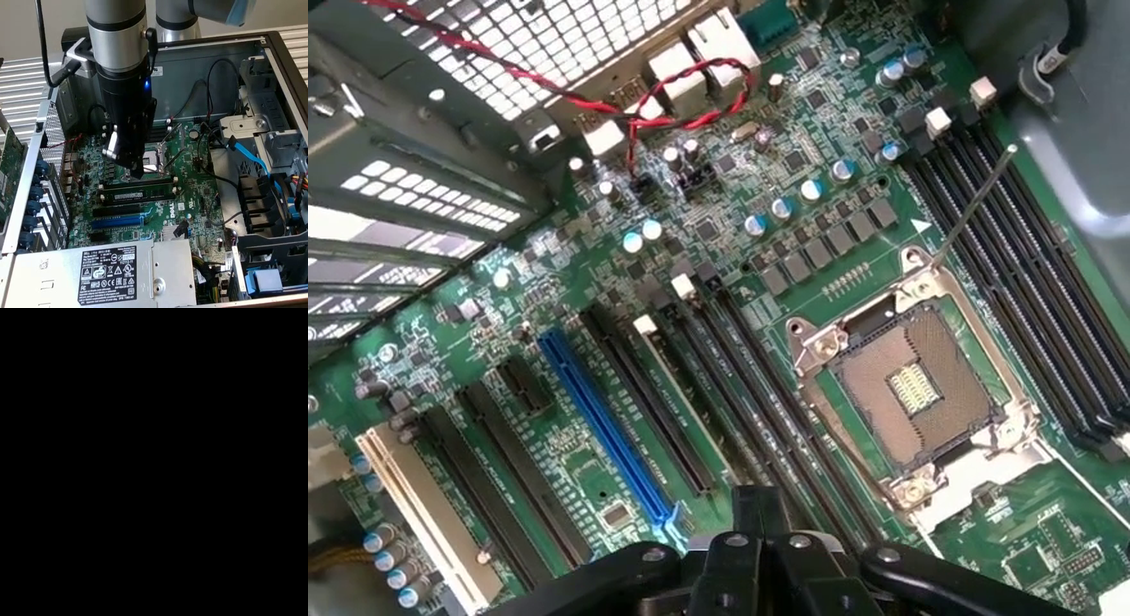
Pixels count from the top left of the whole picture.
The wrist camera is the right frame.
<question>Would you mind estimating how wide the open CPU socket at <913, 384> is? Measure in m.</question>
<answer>0.079 metres</answer>
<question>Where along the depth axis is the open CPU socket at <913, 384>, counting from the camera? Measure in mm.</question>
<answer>210 millimetres</answer>
